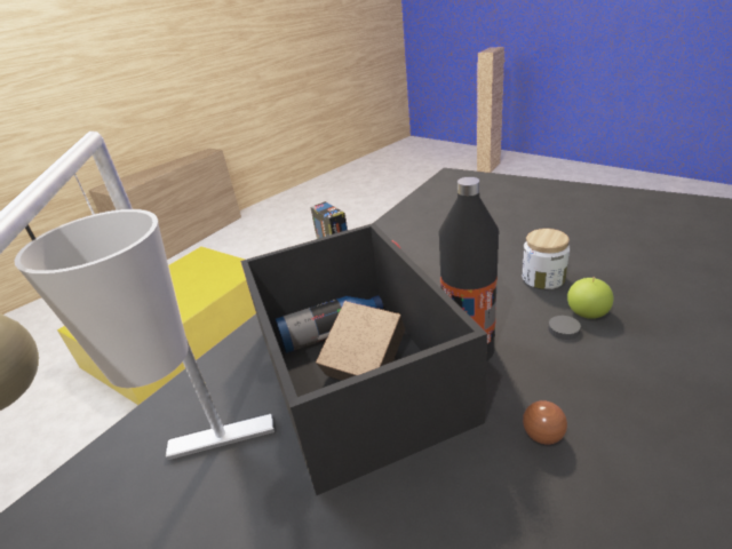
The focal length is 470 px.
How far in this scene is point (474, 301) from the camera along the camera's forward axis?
0.715 metres

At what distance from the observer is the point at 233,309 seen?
7.110 ft

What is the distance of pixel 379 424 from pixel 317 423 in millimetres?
87

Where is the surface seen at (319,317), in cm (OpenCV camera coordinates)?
(-8.4, 7.8, 84.6)

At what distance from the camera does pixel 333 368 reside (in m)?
0.744

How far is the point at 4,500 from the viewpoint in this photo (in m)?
1.588

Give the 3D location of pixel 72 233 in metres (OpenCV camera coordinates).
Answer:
(-0.214, -0.030, 0.342)

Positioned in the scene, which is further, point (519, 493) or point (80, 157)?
point (519, 493)

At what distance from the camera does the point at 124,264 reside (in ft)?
0.960

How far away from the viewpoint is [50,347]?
2305 millimetres

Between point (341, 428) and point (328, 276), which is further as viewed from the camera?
point (328, 276)

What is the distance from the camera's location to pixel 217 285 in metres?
2.169

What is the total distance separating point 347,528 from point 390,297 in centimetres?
42.9

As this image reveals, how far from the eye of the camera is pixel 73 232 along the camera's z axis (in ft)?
1.122

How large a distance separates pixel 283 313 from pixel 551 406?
507mm

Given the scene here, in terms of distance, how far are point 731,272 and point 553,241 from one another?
0.361 meters

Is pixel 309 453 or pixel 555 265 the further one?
pixel 555 265
